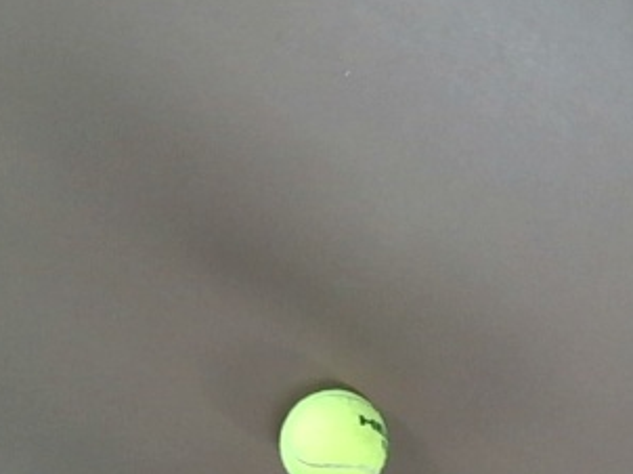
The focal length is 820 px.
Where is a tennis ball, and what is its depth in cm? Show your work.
Position in the image: (334, 435)
Edges: (279, 444), (386, 444)
Size in the image = 386 − 279 = 107 px
Physical size ≈ 6.7 cm
Distance from the camera = focal length × physical size ÷ size in the image = 820 × 6.7 ÷ 107 = 51.3 cm
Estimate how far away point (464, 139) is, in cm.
50.1
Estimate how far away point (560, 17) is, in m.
0.485
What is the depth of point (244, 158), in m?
0.508
